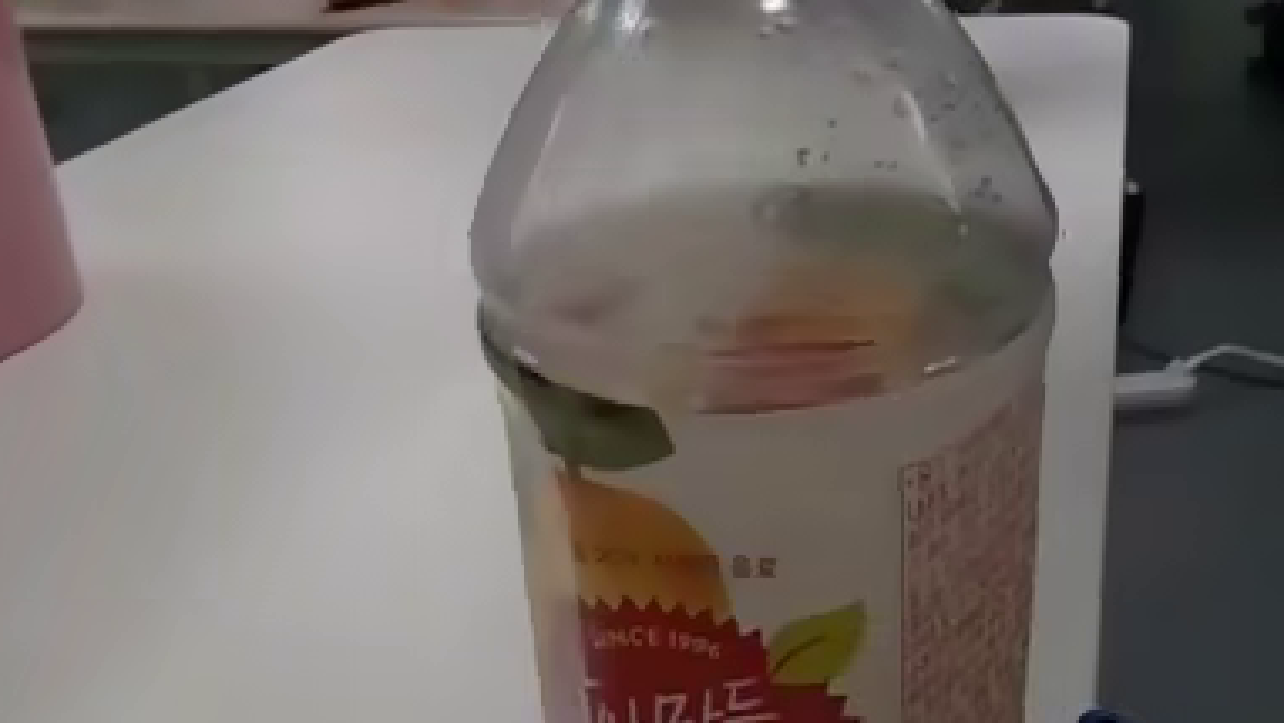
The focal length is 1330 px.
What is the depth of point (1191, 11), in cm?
456.6
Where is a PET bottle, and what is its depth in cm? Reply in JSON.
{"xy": [771, 452], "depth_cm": 13.7}
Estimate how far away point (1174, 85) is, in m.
3.815
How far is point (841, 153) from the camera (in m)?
0.131
